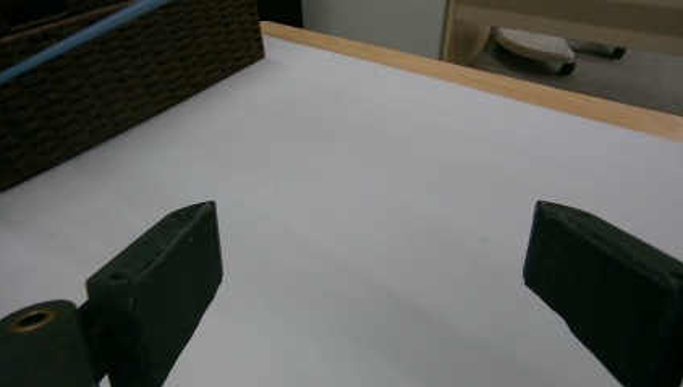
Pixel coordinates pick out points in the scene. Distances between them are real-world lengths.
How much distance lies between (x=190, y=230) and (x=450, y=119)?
36.2 centimetres

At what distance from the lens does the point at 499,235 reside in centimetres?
27.5

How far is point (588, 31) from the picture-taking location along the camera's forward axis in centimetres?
117.9

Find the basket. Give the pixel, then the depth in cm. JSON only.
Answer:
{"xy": [120, 73], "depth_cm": 38.4}

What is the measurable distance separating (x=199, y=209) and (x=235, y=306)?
18.0 centimetres

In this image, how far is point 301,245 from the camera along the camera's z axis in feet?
0.919

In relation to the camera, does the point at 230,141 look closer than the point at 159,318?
No

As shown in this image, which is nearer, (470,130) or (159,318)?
(159,318)

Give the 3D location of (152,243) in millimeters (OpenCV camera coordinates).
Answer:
(-39, 10, 72)

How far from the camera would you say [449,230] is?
0.924ft

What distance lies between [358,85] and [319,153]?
0.481ft

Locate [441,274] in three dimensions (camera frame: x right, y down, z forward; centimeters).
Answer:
(7.2, 5.8, 25.3)

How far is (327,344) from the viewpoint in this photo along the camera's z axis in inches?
8.75

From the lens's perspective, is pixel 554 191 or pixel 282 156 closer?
pixel 554 191

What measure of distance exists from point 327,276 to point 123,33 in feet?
1.121

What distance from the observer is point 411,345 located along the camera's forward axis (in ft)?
0.716

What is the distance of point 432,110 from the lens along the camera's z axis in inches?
16.04

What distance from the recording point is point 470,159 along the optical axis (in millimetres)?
341
